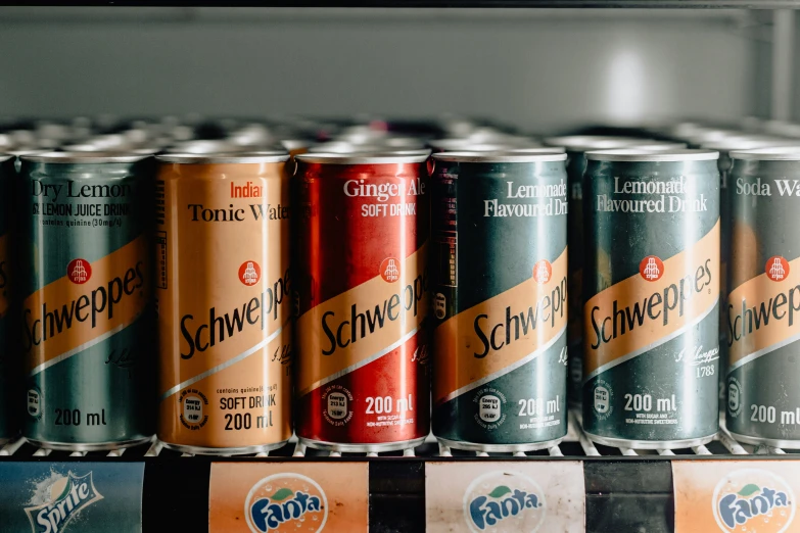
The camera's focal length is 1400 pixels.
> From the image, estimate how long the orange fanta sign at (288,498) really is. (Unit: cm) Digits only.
5.7
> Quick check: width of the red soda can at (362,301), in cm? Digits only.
4.9
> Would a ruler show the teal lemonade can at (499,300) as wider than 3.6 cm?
Yes
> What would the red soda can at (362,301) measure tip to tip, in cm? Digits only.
11.0
